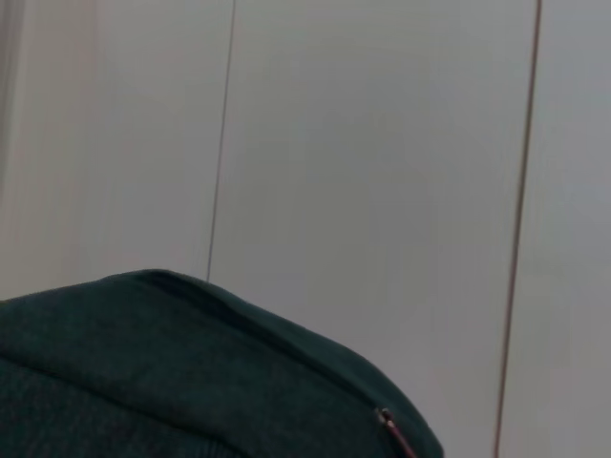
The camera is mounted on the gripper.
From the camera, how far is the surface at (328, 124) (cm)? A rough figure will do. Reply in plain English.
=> Somewhere near 54cm.
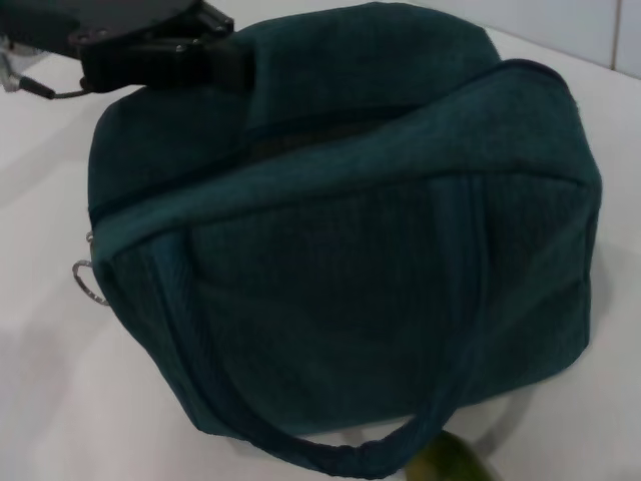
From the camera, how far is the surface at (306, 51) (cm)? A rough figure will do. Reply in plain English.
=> Somewhere near 29cm.
